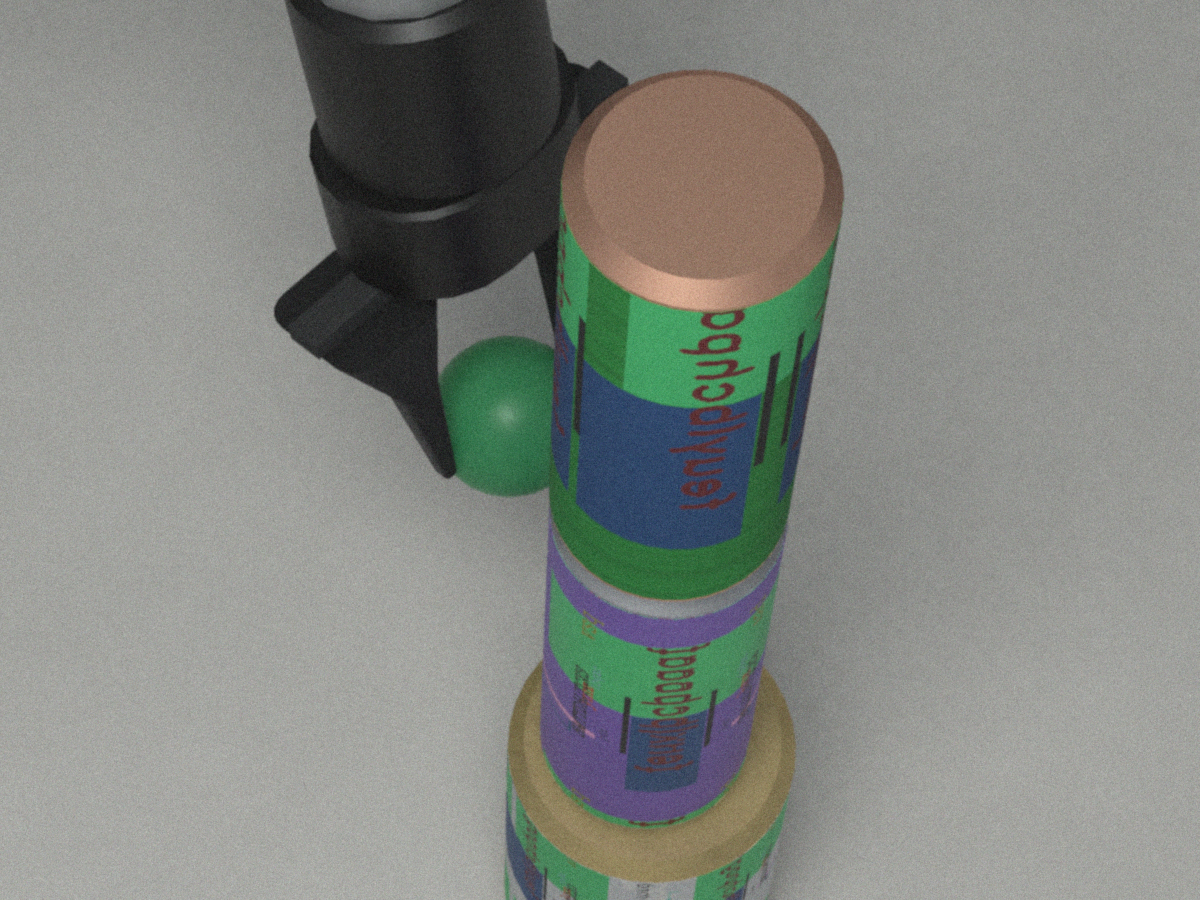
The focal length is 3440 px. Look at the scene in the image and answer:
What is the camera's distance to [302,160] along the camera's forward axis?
1.086 meters

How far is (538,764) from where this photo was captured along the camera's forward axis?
2.869ft

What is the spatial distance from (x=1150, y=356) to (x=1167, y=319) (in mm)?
15

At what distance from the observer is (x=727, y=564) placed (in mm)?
734

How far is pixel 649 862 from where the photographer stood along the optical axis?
86.4cm

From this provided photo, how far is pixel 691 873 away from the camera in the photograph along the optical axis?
34.09 inches

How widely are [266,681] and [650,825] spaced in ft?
0.596

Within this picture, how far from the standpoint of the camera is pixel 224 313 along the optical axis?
1.059m

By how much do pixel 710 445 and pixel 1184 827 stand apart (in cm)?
36.0

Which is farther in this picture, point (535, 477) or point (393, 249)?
point (535, 477)

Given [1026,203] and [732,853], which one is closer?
[732,853]

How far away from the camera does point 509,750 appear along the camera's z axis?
880 mm

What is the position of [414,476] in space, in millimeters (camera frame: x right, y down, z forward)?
(-56, 8, 1035)

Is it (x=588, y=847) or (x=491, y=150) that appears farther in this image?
(x=588, y=847)

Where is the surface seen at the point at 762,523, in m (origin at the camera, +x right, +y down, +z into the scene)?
(0.034, 0.016, 0.727)

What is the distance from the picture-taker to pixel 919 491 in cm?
103.8

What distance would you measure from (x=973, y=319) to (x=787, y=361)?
41.1 cm

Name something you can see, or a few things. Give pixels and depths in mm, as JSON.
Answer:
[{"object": "ball", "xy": [500, 414], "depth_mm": 890}]
